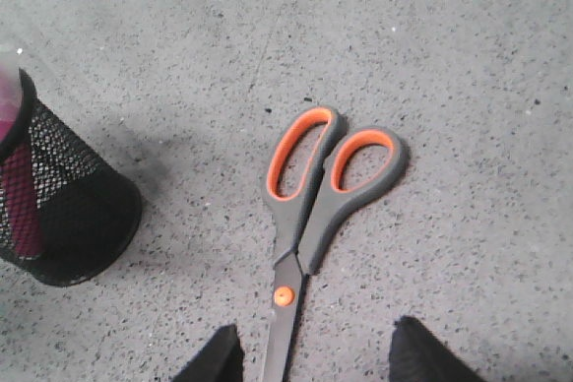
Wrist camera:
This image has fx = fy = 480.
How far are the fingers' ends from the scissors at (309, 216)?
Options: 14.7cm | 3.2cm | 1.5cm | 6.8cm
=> 14.7cm
